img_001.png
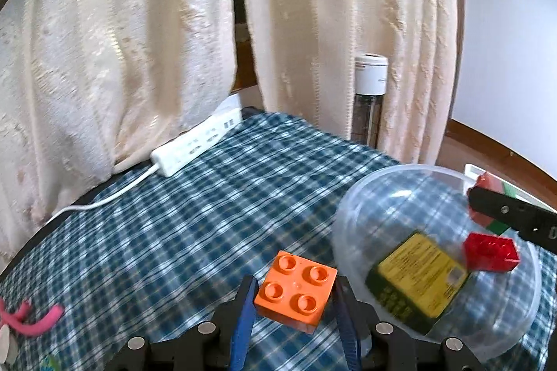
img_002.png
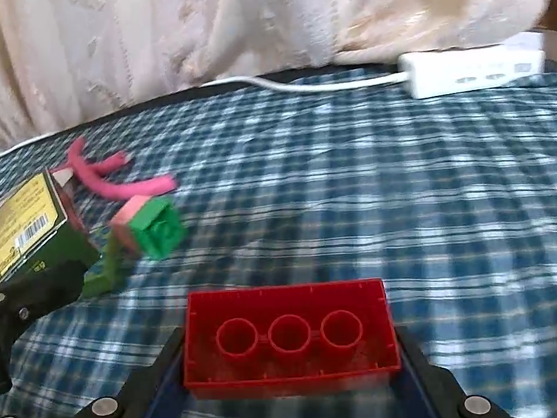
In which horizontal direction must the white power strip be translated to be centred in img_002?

left

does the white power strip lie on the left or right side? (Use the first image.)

left

